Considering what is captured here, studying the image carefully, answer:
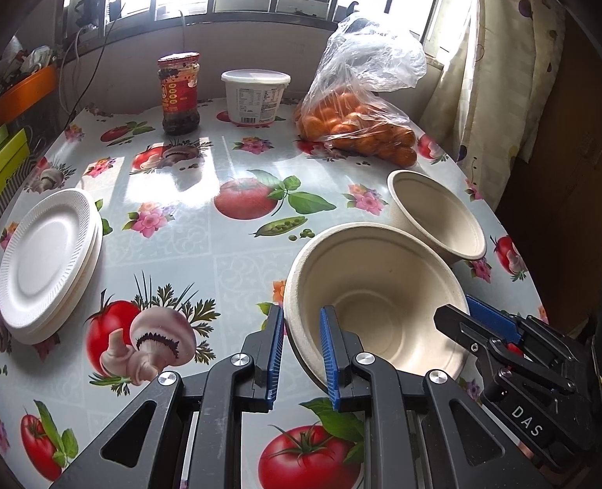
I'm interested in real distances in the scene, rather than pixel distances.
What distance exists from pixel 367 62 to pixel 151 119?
415 mm

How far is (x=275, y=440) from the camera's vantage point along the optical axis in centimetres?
11.7

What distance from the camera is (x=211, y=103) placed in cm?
43.3

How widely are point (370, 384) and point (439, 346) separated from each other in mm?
108

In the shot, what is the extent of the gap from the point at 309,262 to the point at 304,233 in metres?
0.086

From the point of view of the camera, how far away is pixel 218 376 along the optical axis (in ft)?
0.222

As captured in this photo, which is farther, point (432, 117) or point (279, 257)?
point (432, 117)

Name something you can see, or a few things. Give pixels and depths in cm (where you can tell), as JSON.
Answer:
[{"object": "orange bag", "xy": [356, 119], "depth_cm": 33.7}, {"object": "plates", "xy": [48, 260]}, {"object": "worktop", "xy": [184, 232], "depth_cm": 20.9}]

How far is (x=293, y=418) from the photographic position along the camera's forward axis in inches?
5.08

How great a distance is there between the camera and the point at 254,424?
0.400 ft

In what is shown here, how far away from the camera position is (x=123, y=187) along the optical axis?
0.772 ft

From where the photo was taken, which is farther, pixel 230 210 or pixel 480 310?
pixel 230 210

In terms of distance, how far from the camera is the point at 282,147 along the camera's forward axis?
1.106 feet

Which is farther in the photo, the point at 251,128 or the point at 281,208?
the point at 251,128

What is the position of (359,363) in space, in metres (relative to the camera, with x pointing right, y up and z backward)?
(0.021, -0.042, -0.076)

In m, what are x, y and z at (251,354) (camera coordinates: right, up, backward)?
(-0.019, -0.042, -0.082)

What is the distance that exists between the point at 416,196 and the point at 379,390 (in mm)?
258

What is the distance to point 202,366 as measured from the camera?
0.141 m
